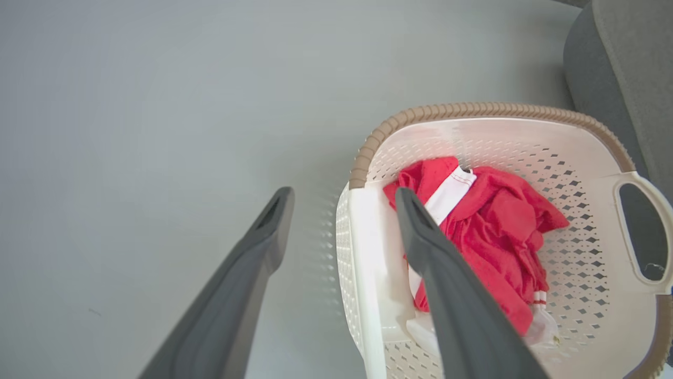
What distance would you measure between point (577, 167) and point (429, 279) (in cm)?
26.6

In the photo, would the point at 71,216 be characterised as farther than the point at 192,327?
Yes

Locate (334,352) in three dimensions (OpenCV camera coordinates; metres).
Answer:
(-0.002, 0.171, 0.255)

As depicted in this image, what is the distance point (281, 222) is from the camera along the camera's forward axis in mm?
93

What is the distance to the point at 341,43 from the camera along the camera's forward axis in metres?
0.336

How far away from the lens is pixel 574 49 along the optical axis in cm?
36.0

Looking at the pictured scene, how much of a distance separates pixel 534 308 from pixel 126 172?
439mm

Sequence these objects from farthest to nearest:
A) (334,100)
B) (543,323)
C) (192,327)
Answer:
(334,100) → (543,323) → (192,327)

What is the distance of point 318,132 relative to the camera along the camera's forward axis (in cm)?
31.1

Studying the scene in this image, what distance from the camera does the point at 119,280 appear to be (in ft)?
0.832

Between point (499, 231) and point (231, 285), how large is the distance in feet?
0.772

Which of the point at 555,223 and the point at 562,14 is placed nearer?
the point at 555,223

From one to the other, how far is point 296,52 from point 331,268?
0.267m

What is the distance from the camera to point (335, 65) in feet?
1.081

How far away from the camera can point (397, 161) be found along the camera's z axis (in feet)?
0.832

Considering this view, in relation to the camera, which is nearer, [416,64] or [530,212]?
[530,212]

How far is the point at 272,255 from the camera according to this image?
0.281 ft

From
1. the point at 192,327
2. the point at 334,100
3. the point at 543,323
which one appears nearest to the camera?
the point at 192,327

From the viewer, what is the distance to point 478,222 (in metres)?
0.240

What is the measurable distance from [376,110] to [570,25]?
1.117 ft

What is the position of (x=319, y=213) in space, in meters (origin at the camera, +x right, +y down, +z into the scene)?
(-0.018, 0.036, 0.288)

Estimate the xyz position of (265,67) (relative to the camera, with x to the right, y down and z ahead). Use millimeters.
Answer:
(-87, -142, 317)

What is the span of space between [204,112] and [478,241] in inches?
12.67
